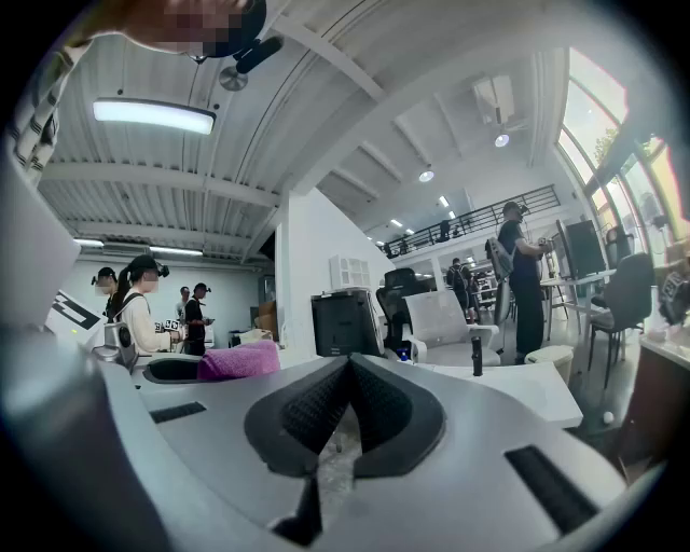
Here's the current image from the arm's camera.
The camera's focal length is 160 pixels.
Can you tell me whether pixel (236, 154) or pixel (230, 210) is closer to the camera? Reply in plain English.

Of pixel (236, 154) and pixel (230, 210), the shallower in depth is pixel (236, 154).

Checking: how far is pixel (337, 268) from my camera right now? Reply in plain English.

The distance from the camera to pixel (337, 268) comes out to 3.09 m.

How far apart are pixel (284, 228) and pixel (236, 154) in real space, point to point? Reply in plain English.

Pixel (284, 228) and pixel (236, 154) are 1.04 m apart.

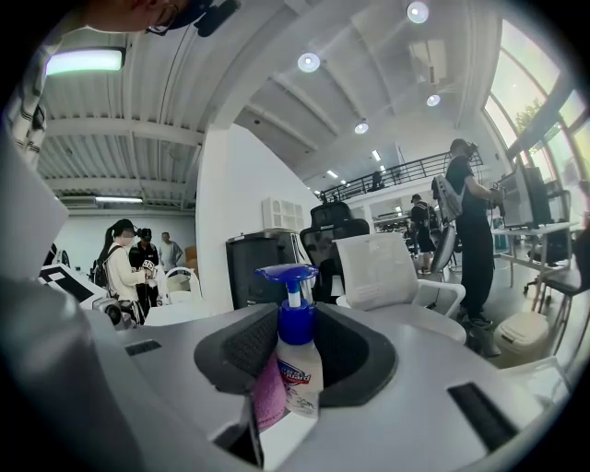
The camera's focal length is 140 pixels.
Can you tell me whether pixel (193, 169) or pixel (326, 235) is closer to the camera? Reply in plain English.

Of pixel (193, 169) and pixel (326, 235), the shallower in depth is pixel (326, 235).

Checking: how far is pixel (296, 261) from my camera right now? Reply in plain English.

The distance from the camera to pixel (296, 261) comes out to 1.27 m.

How far apart are pixel (326, 235) and pixel (304, 199) in real space, point to point? Reply in plain English.

Pixel (326, 235) and pixel (304, 199) are 2.83 m apart.

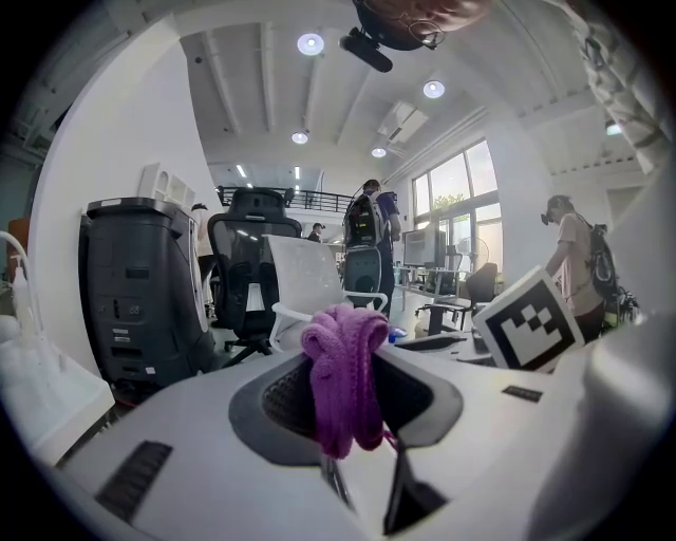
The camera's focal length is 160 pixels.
Can you tell me whether pixel (229, 171) or pixel (458, 141) is closer to the camera? Reply in plain English.

Of pixel (229, 171) and pixel (458, 141), the shallower in depth is pixel (458, 141).

Checking: how far is pixel (264, 201) from my camera right now? Reply in plain English.

The distance from the camera to pixel (264, 201) comes out to 0.75 m.

How far apart are pixel (419, 239) and pixel (288, 239) in real space, point to point? Reply in plain English.

Pixel (419, 239) and pixel (288, 239) are 1.54 m apart.

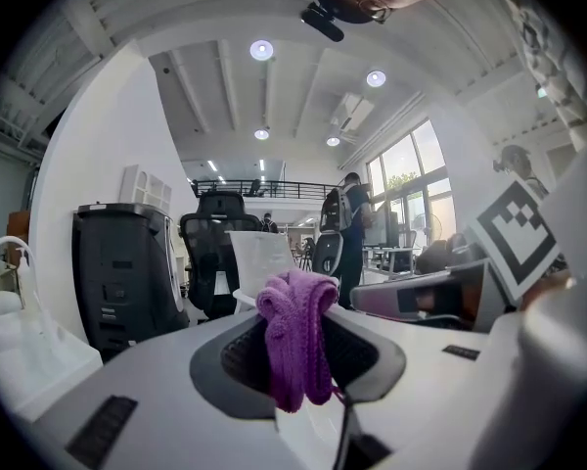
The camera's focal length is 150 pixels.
Can you tell me whether pixel (405, 312) or pixel (252, 210) is closer to the camera? Reply in plain English.

Of pixel (405, 312) and pixel (252, 210), the shallower in depth is pixel (405, 312).

Checking: how far is pixel (315, 107) from my camera right now? Reply in plain English.

The distance from the camera to pixel (315, 107) comes out to 4.23 m.

How far apart are pixel (261, 103) and pixel (315, 107) in real space, point to point? Reply in plain English.

Pixel (261, 103) and pixel (315, 107) are 1.90 m apart.

